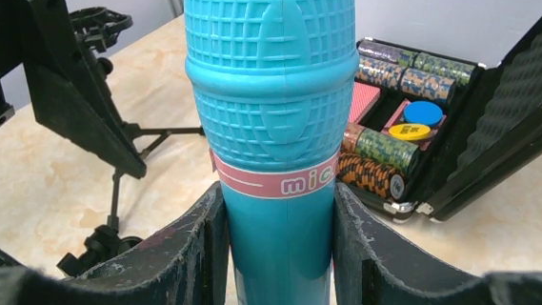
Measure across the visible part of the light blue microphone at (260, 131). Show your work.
Real size ≈ 3.6 cm
Edge pixels: (205, 133), (342, 130)
Size in the image = √((342 − 205)² + (133 − 130)²) = 137 px
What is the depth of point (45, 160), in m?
0.594
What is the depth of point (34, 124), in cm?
66.3
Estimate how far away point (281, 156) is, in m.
0.104
